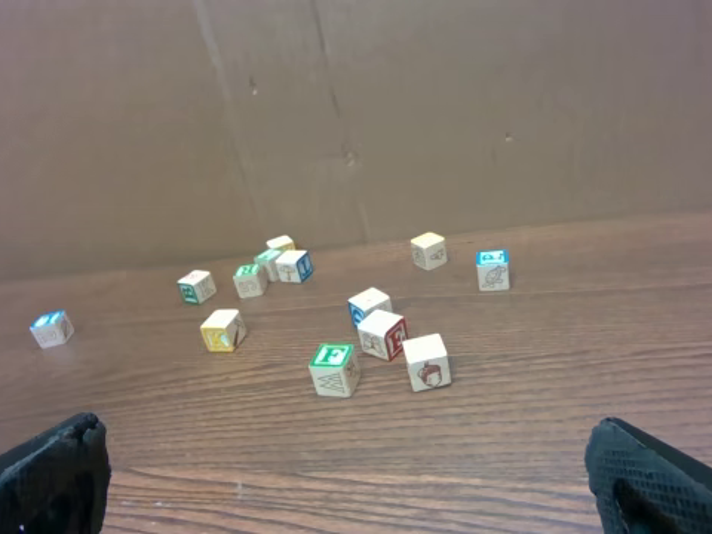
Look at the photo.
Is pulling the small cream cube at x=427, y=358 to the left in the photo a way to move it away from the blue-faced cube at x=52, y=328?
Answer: No.
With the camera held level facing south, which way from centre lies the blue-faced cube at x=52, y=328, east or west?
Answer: East.
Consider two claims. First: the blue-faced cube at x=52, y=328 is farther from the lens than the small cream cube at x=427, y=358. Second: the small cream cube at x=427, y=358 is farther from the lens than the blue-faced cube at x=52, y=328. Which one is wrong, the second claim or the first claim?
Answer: The second claim.
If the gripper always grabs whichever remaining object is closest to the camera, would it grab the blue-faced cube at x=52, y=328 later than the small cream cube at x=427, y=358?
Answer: Yes.
